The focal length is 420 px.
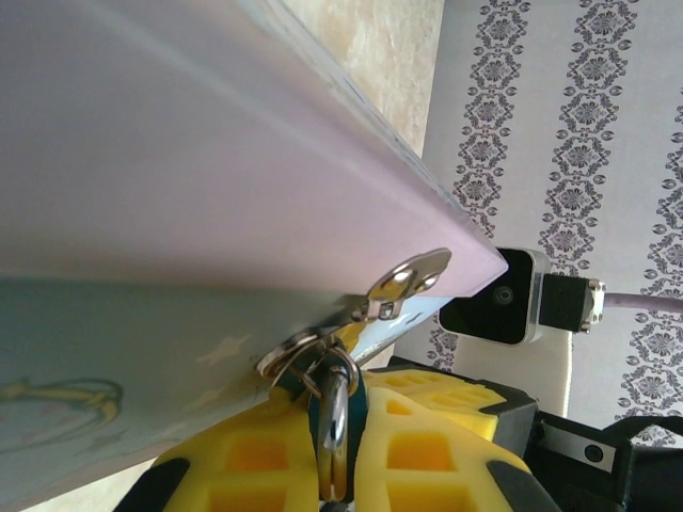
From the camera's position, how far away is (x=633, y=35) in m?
0.55

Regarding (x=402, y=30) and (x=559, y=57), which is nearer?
(x=402, y=30)

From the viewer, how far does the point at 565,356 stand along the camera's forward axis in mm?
176

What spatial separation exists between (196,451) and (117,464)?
0.89 inches

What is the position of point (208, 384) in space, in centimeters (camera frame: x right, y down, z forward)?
(-2.1, 2.1, 7.0)

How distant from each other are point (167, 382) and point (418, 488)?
0.04 metres

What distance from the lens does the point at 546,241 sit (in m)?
0.60

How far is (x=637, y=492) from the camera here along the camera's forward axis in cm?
18.4

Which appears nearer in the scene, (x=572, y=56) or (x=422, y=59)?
(x=422, y=59)

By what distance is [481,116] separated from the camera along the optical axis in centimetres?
63.4

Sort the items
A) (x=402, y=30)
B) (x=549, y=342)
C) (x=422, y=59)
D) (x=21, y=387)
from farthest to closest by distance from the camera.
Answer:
(x=422, y=59)
(x=402, y=30)
(x=549, y=342)
(x=21, y=387)

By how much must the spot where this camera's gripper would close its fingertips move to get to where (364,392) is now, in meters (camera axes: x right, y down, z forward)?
(0.005, -0.007, -0.006)

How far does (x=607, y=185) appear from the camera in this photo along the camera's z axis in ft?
1.87

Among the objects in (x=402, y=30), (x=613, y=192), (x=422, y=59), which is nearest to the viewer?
(x=402, y=30)

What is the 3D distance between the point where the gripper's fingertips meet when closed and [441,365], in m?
0.61

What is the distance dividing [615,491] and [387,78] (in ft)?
1.27

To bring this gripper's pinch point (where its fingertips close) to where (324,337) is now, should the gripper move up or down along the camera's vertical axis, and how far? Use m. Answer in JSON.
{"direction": "up", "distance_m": 0.019}

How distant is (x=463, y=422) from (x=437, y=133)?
60.7 centimetres

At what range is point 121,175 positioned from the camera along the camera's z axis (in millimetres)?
35

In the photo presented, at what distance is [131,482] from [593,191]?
626mm

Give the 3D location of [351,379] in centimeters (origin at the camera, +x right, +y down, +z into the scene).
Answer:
(0.3, 2.2, 7.5)

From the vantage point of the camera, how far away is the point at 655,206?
0.55 metres

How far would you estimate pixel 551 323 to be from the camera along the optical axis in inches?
6.95

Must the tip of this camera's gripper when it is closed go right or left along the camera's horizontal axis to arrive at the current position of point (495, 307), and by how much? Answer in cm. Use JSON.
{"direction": "right", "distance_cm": 7.0}

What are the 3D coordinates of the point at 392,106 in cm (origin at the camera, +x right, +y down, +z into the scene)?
(6.2, -16.6, 45.2)

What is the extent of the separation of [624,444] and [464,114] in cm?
57.8

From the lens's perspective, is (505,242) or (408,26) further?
(505,242)
